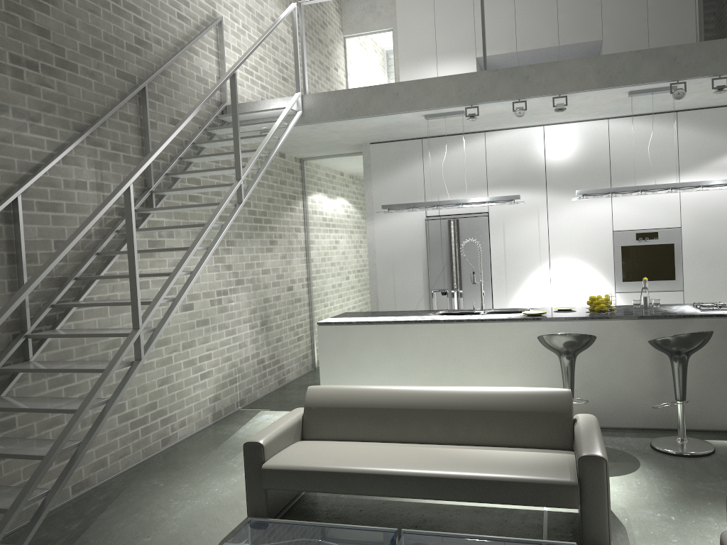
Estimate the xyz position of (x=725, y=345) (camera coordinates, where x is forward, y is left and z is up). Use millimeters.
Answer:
(5143, -2961, -600)

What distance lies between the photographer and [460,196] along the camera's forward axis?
7.59 m

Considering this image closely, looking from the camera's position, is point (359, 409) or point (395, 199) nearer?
point (359, 409)

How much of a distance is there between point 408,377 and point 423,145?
310cm

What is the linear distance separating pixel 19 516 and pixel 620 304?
6.10 m

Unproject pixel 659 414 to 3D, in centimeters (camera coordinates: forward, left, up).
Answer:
(532, -250, -120)

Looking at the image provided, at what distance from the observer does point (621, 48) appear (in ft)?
29.4

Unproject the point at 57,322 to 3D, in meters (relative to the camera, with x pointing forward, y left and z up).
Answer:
(4.37, 2.12, -0.35)

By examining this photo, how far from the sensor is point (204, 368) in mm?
6231

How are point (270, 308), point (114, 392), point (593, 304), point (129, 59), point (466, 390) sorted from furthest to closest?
point (270, 308), point (593, 304), point (129, 59), point (466, 390), point (114, 392)

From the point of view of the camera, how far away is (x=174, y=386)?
18.8 feet

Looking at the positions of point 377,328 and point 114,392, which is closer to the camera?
point 114,392

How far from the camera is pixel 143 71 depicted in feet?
18.0

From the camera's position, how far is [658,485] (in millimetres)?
4156

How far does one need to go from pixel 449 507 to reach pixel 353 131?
4418 mm

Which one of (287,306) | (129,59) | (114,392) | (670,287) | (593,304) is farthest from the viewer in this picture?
(287,306)

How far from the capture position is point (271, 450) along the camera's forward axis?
3.90 m

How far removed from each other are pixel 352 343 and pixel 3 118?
135 inches

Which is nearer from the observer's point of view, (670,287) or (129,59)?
(129,59)

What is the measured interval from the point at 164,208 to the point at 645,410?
4.36m

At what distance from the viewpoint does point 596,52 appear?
9.64 m

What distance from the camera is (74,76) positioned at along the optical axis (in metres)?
4.68

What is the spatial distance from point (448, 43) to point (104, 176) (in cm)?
639
